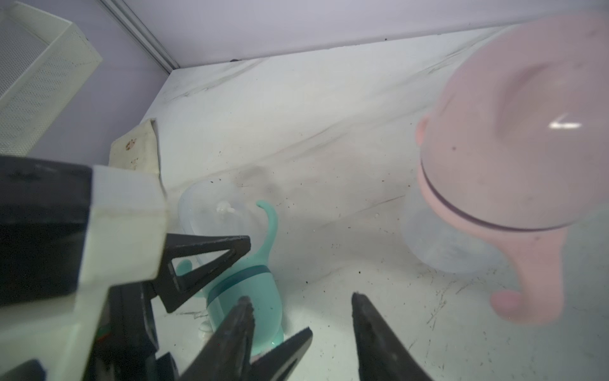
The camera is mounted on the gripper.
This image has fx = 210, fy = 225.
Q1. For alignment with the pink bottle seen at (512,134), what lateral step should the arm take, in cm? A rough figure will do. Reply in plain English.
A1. Lining my fingers up with the pink bottle seen at (512,134) takes a sideways move of 7 cm right.

